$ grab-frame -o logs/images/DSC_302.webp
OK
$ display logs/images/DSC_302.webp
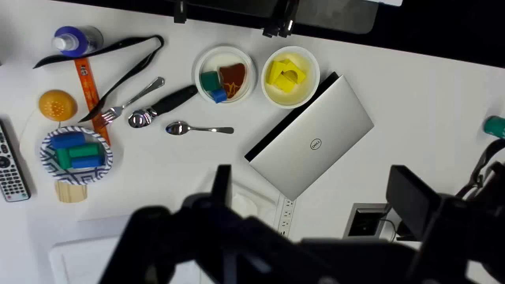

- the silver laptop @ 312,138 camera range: 812 millimetres
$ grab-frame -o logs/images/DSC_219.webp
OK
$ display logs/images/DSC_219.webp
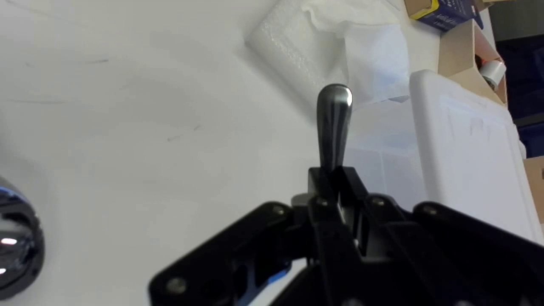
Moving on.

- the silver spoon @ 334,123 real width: 17 millimetres
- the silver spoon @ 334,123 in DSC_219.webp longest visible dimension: 48 millimetres
